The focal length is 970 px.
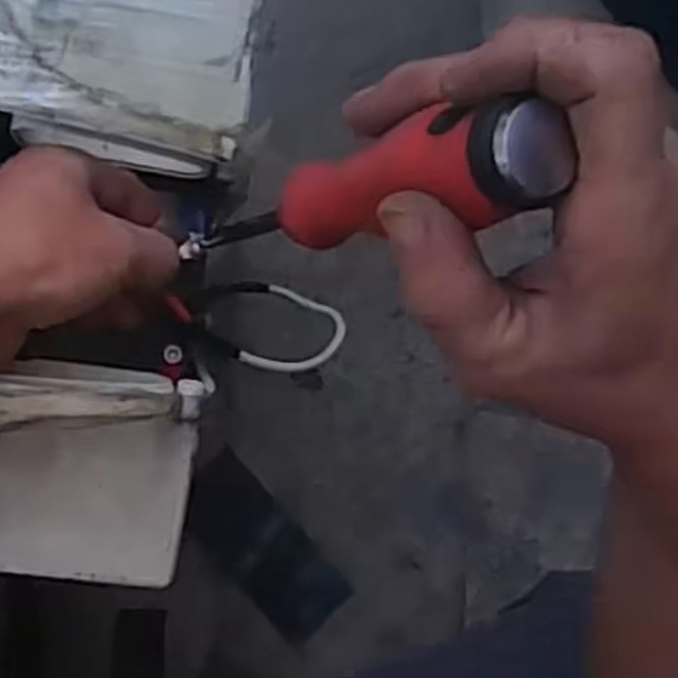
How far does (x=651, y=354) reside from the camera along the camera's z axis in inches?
10.31

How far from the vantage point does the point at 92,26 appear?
0.425 m

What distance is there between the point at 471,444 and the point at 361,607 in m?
0.158

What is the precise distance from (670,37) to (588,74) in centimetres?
63.1

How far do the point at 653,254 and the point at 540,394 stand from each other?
0.160ft

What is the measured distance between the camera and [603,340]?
0.847 feet

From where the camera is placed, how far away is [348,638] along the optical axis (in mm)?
761

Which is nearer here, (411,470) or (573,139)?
(573,139)

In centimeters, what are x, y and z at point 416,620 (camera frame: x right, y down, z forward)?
(5.7, 22.1, 78.0)

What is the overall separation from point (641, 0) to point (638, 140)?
2.087 feet

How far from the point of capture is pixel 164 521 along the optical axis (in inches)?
17.21

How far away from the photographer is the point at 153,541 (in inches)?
17.25

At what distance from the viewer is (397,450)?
78.9cm

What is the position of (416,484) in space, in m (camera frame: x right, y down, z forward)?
(0.059, 0.117, 0.795)

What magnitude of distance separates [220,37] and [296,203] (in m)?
0.157

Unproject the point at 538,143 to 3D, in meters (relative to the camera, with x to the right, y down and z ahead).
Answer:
(0.046, -0.047, 0.241)

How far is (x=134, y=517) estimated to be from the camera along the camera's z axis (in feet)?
1.425

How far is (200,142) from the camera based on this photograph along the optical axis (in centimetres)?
39.5

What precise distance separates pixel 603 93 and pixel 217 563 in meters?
0.579
